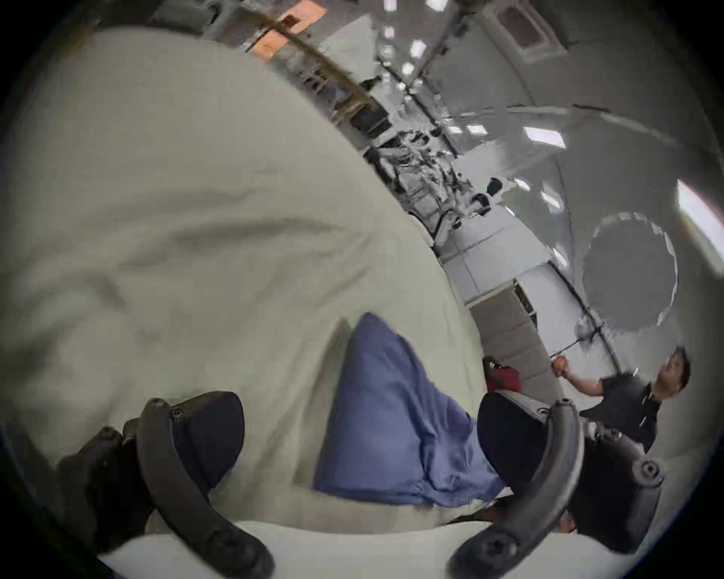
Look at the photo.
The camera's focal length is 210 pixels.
Query: Check if the spot at pixel (498, 190) is closer to camera than the spot at pixel (451, 241).
A) No
B) Yes
Result: B
Query: Check if the spot at pixel (468, 193) is closer to camera than the spot at pixel (250, 424).
A) Yes
B) No
Result: B
Query: Check if the spot at pixel (316, 182) is closer to camera than the spot at pixel (495, 250).
A) No
B) Yes
Result: B
